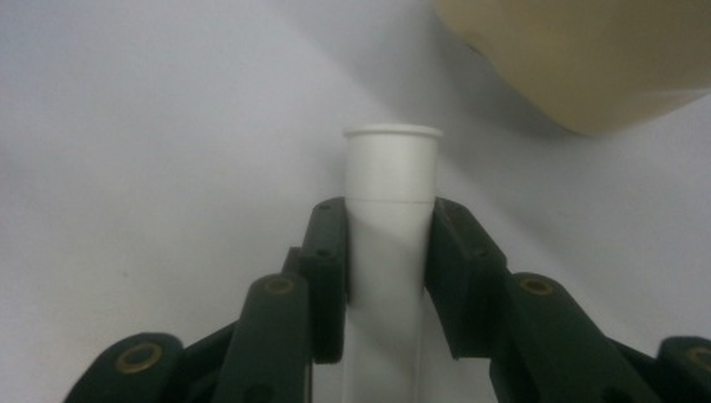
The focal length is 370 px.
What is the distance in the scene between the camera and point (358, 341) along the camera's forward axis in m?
0.08

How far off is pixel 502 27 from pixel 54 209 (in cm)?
16.4

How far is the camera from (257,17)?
5.42 inches

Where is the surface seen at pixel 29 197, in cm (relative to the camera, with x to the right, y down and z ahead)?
(-12.1, -0.2, 13.5)

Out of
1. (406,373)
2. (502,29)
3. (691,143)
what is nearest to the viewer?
(406,373)

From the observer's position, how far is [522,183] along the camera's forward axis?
125 mm

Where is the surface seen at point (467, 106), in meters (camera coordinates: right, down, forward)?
(0.040, -0.033, 0.129)

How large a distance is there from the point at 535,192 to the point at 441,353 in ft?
0.21

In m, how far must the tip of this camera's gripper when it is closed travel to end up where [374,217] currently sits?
0.04

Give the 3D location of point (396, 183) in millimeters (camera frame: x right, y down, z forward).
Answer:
(9, -4, 76)

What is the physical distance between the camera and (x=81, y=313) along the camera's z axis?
129 millimetres

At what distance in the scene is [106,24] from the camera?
0.14 meters

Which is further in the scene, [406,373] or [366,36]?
[366,36]

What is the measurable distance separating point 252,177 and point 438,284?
7.9 cm

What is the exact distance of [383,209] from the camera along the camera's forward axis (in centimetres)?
7.7

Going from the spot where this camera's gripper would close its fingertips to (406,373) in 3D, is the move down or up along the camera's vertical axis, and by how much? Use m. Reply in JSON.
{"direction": "down", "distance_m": 0.032}

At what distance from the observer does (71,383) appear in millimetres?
127

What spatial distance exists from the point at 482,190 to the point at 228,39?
0.11m

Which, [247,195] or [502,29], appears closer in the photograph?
[502,29]

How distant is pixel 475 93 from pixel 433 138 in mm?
62

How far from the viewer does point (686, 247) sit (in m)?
0.12

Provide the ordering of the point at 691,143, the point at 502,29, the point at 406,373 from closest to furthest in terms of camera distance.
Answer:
the point at 406,373 < the point at 502,29 < the point at 691,143

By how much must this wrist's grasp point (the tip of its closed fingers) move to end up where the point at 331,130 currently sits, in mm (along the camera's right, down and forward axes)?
(-17, -32, 19)

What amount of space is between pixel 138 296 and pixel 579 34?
0.15 metres

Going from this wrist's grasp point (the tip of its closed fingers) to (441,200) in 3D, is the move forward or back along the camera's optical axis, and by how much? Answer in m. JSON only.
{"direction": "back", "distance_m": 0.021}

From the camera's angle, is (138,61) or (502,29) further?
(138,61)

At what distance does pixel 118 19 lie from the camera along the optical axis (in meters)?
0.14
